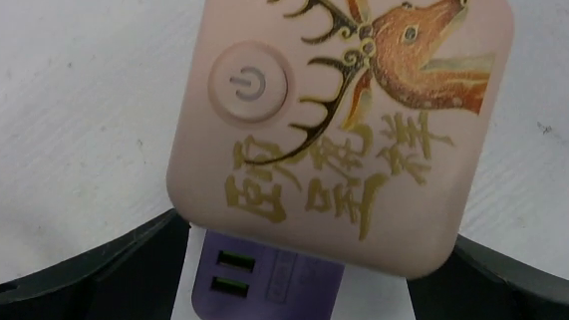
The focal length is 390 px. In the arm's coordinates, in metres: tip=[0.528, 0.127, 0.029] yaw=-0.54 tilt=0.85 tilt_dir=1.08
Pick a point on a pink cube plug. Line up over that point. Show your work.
Pink cube plug: at (343, 96)
Going straight down, the gripper lands at: (294, 214)
Offset right in the image ~ 0.014 m
Offset up in the image ~ 0.033 m
Image right, in the arm's axes = (cos(yaw), sin(yaw)) = (cos(-0.54), sin(-0.54)) = (0.858, -0.514)
Image up, in the arm's axes = (-sin(yaw), cos(yaw)) = (0.514, 0.858)
Move = offset right * image right + offset up * image up = 0.014 * (0.858, -0.514) + 0.033 * (0.514, 0.858) = (0.029, 0.021) m
New position = tip + move = (0.528, 0.127) + (0.029, 0.021) = (0.557, 0.148) m
Length of the move = sqrt(0.029**2 + 0.021**2) = 0.036 m
Lined up to begin with (within 0.02 m)? 0.036 >= 0.02, so no
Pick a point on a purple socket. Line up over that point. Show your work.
Purple socket: at (268, 295)
Going straight down, the gripper lands at: (294, 214)
Offset right in the image ~ -0.007 m
Offset up in the image ~ -0.024 m
Image right, in the arm's axes = (cos(yaw), sin(yaw)) = (cos(-0.54), sin(-0.54)) = (0.858, -0.514)
Image up, in the arm's axes = (-sin(yaw), cos(yaw)) = (0.514, 0.858)
Move = offset right * image right + offset up * image up = -0.007 * (0.858, -0.514) + (-0.024) * (0.514, 0.858) = (-0.018, -0.017) m
New position = tip + move = (0.528, 0.127) + (-0.018, -0.017) = (0.510, 0.110) m
Length of the move = sqrt((-0.018)**2 + (-0.017)**2) = 0.025 m
Lined up to begin with (within 0.02 m)? 0.025 >= 0.02, so no
